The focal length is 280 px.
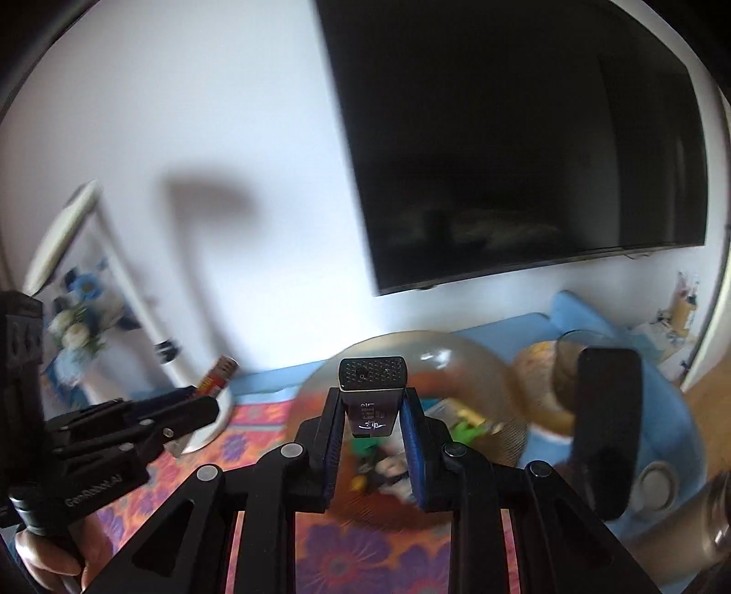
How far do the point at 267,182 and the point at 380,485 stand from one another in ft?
1.350

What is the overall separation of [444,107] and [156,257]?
1.611 feet

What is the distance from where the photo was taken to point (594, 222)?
304mm

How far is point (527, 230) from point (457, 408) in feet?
0.807

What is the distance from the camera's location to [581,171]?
0.265m

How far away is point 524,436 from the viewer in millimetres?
221

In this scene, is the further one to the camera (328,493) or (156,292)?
(156,292)

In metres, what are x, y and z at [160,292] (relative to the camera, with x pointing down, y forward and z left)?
(-0.058, 0.414, 0.384)

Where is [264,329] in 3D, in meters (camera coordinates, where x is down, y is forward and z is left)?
(0.010, 0.477, 0.184)

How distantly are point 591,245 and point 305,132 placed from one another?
45.5 centimetres

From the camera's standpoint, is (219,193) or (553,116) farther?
(219,193)

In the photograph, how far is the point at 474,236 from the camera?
31.4 cm

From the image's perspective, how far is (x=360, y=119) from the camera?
0.238 m

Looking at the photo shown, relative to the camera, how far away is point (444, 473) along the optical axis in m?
0.071

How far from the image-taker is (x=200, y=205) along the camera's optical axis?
1.157ft

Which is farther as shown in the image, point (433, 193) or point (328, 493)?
point (433, 193)

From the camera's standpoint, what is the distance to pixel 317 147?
33.0cm

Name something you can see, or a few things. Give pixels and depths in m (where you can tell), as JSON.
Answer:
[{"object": "red lighter", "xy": [218, 375], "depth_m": 0.167}, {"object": "stand", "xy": [606, 425]}, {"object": "black rectangular lighter", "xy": [371, 389], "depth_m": 0.112}, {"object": "brown ribbed glass bowl", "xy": [462, 357]}]
